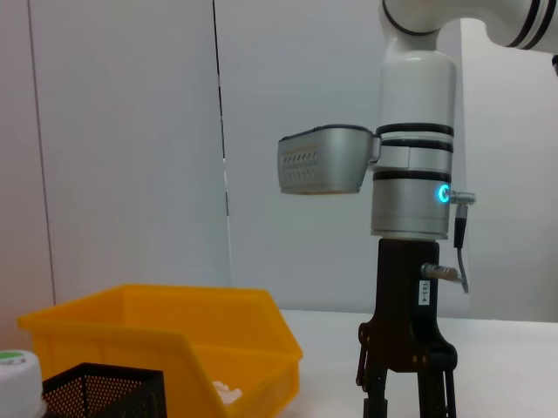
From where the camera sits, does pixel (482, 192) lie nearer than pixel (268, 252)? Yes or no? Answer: no
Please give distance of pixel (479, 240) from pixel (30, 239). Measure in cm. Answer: 193.9 cm
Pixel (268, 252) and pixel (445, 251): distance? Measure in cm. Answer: 28.4 cm
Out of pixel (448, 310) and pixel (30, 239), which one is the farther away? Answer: pixel (448, 310)
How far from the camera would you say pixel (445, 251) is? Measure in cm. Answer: 81.3 cm
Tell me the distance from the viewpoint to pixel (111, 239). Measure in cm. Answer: 65.9 cm
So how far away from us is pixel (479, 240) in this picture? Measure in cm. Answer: 215.7 cm
